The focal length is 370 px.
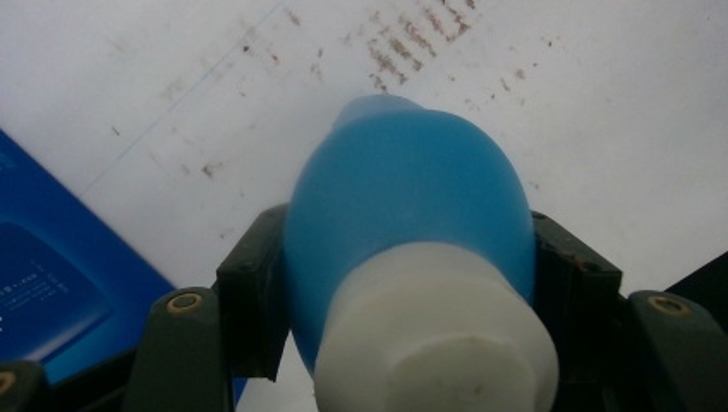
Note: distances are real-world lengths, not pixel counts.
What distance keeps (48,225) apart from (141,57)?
0.344 ft

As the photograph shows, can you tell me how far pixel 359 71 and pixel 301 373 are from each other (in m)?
0.208

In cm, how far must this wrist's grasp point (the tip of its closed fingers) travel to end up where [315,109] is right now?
12.7

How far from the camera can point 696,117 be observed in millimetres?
222

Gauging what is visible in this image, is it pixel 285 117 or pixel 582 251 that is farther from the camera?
pixel 285 117

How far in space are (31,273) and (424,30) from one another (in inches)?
9.23

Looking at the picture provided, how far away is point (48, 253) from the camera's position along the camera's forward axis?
0.624 feet

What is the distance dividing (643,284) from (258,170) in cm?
26.5

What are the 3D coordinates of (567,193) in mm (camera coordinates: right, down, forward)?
(128, -9, 233)

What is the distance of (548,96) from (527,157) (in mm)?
36

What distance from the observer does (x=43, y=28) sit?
0.202 metres

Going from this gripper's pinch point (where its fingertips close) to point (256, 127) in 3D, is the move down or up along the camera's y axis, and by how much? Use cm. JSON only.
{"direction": "up", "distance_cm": 5.4}

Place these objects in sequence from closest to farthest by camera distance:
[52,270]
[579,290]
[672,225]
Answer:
[579,290] < [52,270] < [672,225]

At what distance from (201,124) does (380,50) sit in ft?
0.366

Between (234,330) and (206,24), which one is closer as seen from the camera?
(234,330)

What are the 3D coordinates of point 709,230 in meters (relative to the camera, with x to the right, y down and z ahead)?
(0.226, 0.016, 0.242)

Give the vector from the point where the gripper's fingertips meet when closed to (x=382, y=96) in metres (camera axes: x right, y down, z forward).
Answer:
(0.000, -0.070, 0.098)

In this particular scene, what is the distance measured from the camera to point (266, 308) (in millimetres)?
76

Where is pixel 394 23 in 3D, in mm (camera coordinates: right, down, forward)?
(16, -101, 205)

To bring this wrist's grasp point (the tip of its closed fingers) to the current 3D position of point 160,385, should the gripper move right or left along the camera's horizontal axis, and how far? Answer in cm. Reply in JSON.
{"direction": "left", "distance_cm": 3.8}

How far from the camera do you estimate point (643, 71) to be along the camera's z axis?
215 mm

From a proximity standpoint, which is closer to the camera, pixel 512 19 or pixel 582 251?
pixel 582 251

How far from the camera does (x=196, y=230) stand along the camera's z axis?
0.772 ft

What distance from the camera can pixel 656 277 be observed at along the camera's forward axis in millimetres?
250

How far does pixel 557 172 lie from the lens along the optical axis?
0.230 m

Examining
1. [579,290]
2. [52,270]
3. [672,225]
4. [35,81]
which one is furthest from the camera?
[672,225]

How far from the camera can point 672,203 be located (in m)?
0.236
